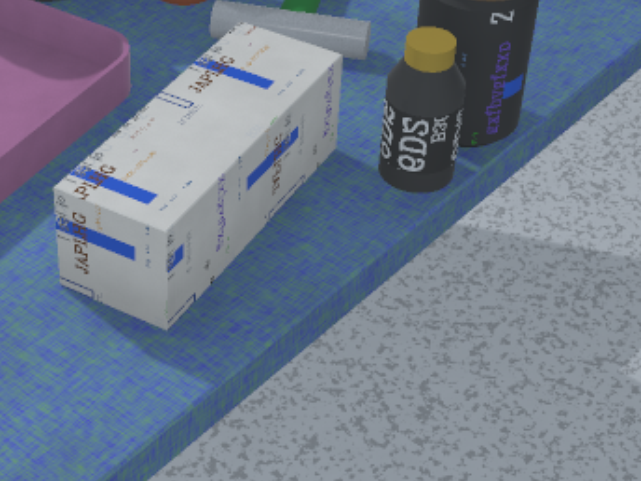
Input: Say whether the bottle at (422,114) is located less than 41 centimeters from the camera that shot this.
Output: No.
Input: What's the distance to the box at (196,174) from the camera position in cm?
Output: 84.0 centimeters.
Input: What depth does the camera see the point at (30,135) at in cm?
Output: 93.0 centimeters.
